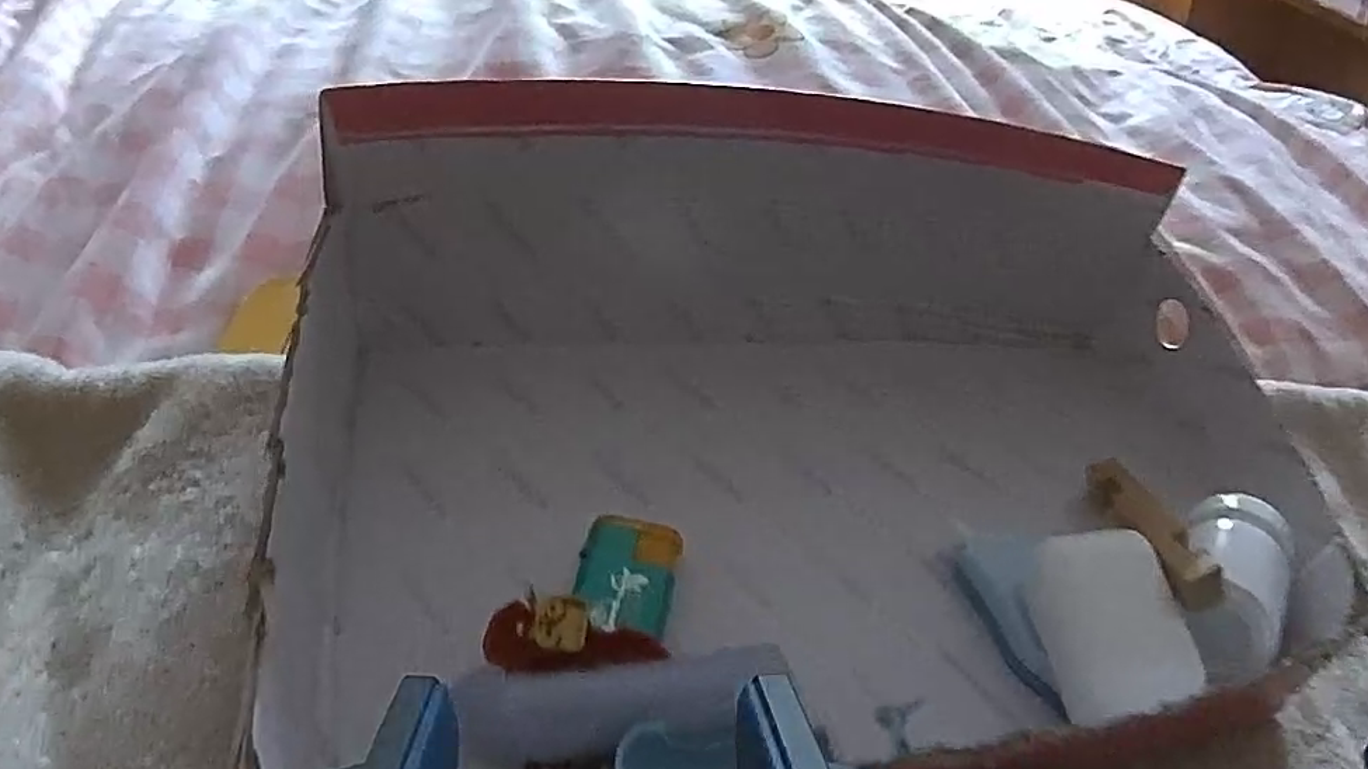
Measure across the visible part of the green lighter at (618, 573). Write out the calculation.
Actual size ≈ 2.4 cm
Endpoints: (578, 565), (675, 586)
Size in the image = √((675 - 578)² + (586 - 565)²) = 99 px
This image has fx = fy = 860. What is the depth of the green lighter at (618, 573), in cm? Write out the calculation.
Distance = focal length × actual size / size in the image = 860 × 2.4 / 99 = 20.8 cm
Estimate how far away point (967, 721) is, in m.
0.195
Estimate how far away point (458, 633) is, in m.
0.204
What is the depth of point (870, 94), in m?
0.416
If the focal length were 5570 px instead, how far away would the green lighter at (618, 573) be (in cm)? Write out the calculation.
Distance = focal length × actual size / size in the image = 5570 × 2.4 / 99 = 135.0 cm
